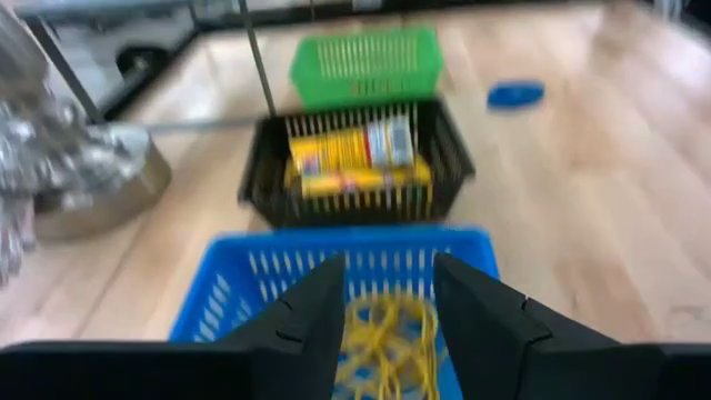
* **the point at 90,69 camera distance (inches):** 17.1
* **depth order the point at 687,107 vs the point at 387,240 - farther:** point at 687,107
* **sensor-to-point at 300,246 distance (inches):** 7.8
